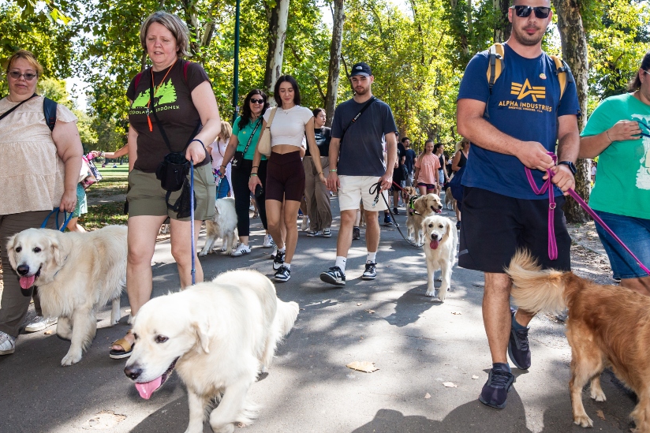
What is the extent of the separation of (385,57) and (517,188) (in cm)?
3467

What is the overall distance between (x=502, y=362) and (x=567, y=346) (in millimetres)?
1519

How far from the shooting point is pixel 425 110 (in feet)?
140

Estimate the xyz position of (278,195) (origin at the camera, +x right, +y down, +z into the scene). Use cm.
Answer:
(-59, -28, 708)

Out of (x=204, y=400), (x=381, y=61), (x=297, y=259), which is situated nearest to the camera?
(x=204, y=400)

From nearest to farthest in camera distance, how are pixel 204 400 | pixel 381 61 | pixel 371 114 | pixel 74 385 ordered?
pixel 204 400 → pixel 74 385 → pixel 371 114 → pixel 381 61

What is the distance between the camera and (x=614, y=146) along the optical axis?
378cm

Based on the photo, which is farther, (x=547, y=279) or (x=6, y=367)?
(x=6, y=367)

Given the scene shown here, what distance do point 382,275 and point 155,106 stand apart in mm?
4257

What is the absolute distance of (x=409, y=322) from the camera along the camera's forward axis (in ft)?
17.4

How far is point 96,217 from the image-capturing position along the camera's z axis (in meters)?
14.0

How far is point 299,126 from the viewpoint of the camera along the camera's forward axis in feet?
23.0

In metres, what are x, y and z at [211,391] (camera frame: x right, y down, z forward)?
(-0.62, 0.96, 3.06)

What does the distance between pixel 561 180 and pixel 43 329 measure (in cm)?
467

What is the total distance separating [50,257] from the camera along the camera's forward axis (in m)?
4.30

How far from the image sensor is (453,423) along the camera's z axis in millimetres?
3236

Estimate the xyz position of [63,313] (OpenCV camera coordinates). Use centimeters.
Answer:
(-204, 76, 440)

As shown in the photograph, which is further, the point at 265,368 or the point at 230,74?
the point at 230,74

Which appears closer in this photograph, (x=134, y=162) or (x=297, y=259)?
(x=134, y=162)

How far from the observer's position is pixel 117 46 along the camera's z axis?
1714 centimetres

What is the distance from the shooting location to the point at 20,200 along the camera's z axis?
14.6ft

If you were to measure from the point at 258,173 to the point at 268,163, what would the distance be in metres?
1.46

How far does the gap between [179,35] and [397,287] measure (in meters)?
4.02
